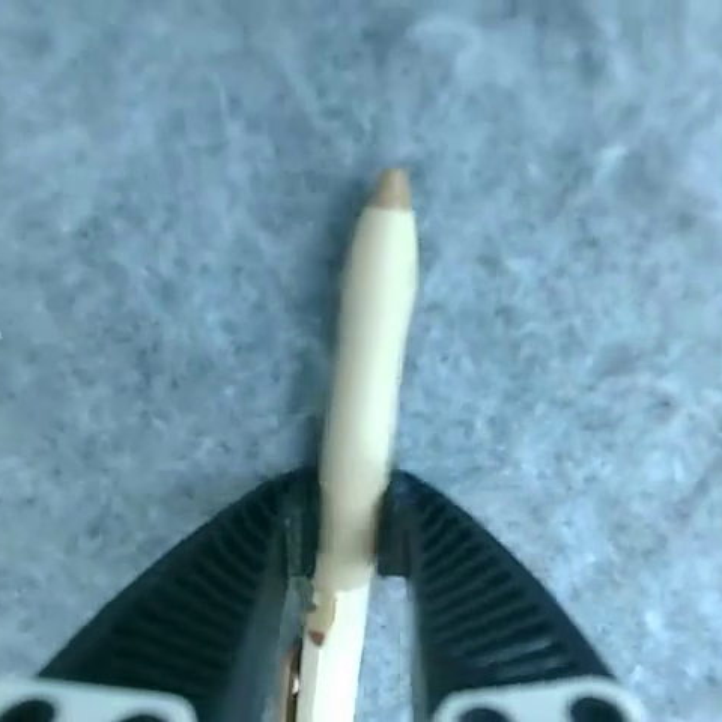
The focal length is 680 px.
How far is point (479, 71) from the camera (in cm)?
9.6
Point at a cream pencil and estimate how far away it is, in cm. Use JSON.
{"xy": [375, 322], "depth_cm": 9.9}
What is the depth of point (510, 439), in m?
0.11
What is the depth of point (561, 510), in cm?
11.8
